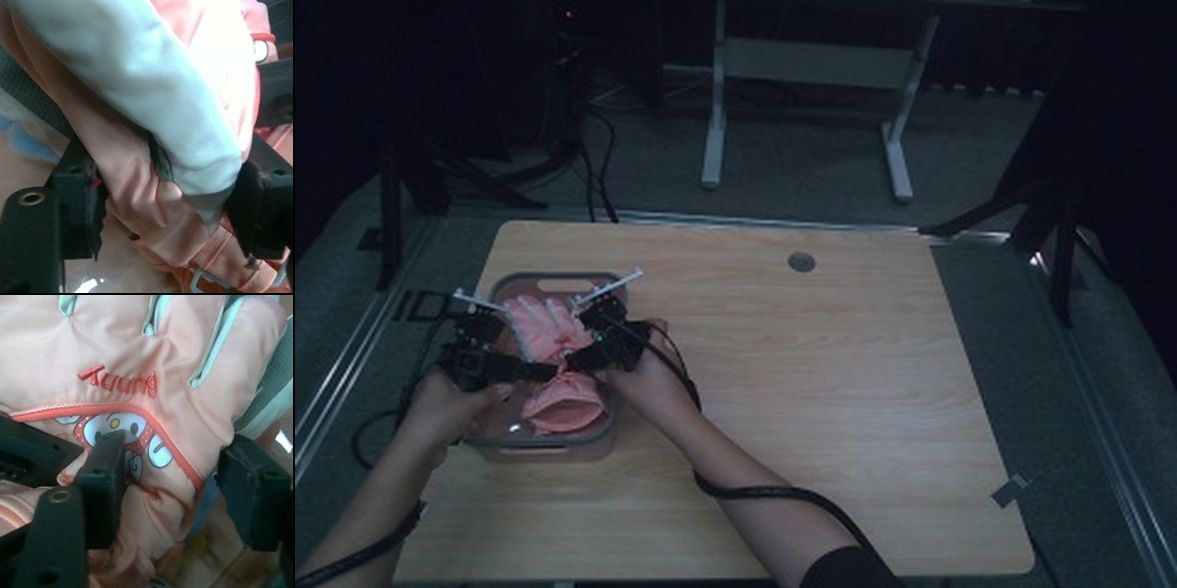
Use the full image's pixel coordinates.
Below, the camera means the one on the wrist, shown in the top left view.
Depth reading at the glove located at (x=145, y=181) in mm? 95 millimeters
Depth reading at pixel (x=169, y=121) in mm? 80 millimeters
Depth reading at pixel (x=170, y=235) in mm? 105 millimeters
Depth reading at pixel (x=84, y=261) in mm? 155 millimeters
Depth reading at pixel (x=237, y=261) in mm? 111 millimeters
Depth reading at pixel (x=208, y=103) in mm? 79 millimeters
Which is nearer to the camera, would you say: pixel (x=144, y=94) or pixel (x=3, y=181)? pixel (x=144, y=94)
